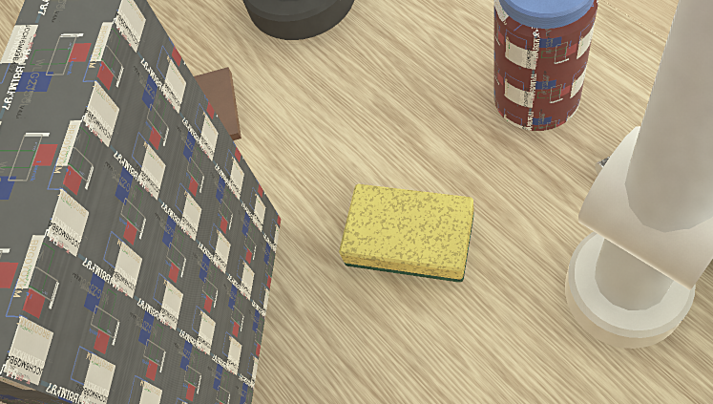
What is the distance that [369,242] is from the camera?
55.4 cm

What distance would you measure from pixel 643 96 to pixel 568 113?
0.239 ft

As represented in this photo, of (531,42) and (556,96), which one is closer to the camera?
(531,42)

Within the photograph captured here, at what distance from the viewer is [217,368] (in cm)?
47.3

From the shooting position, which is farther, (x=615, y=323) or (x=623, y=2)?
(x=623, y=2)

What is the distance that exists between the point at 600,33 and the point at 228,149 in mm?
361

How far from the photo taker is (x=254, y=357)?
21.46 inches

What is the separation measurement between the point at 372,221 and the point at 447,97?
0.481ft

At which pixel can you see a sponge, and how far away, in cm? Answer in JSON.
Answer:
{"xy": [408, 232], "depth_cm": 55.2}

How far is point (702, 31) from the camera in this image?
239 mm

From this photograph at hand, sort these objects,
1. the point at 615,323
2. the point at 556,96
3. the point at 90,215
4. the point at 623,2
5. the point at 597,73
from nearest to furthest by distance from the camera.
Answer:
the point at 90,215 → the point at 615,323 → the point at 556,96 → the point at 597,73 → the point at 623,2

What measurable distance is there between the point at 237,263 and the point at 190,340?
8.6 centimetres

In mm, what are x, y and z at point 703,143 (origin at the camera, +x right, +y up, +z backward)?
(142, 24, -287)

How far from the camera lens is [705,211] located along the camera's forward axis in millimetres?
349

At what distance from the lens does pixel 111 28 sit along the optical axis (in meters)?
0.34

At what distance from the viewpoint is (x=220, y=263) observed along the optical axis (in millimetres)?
475

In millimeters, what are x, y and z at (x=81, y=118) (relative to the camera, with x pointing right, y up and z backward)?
(-121, 37, -318)

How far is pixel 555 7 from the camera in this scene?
47.7cm

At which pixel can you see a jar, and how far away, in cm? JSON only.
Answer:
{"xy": [542, 41], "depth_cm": 49.5}
